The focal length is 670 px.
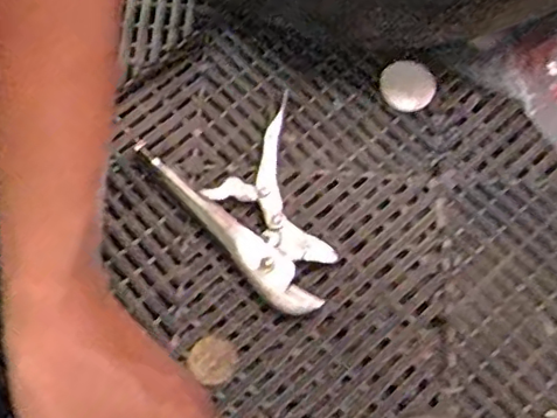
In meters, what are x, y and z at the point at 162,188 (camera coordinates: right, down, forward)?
(-0.093, -0.016, 0.531)

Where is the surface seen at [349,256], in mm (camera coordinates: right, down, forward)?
(55, 37, 519)

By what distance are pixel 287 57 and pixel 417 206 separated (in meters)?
0.170

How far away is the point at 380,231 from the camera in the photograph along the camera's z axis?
53.2 centimetres

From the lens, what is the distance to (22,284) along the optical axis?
0.294 m

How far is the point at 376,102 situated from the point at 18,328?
370 mm

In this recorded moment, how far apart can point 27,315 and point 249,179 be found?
0.896ft

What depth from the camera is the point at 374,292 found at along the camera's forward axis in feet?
1.673

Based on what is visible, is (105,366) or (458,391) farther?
(458,391)

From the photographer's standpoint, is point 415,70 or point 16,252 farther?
point 415,70

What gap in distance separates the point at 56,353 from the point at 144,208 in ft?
0.799

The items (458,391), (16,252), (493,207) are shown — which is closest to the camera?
(16,252)

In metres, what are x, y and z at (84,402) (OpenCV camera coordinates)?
(-0.086, 0.085, 0.291)

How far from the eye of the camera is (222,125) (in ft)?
1.837

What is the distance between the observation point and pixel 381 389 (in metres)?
0.484

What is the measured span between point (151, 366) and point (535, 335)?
0.319 meters

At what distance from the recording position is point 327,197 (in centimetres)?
53.9

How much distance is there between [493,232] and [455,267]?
42 millimetres

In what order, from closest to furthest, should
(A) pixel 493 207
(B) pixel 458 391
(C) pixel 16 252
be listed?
(C) pixel 16 252, (B) pixel 458 391, (A) pixel 493 207

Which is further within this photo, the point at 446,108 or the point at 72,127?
the point at 446,108

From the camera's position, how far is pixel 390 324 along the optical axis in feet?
1.646

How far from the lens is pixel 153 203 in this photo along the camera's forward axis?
0.529 meters

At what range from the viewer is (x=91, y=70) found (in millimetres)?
296
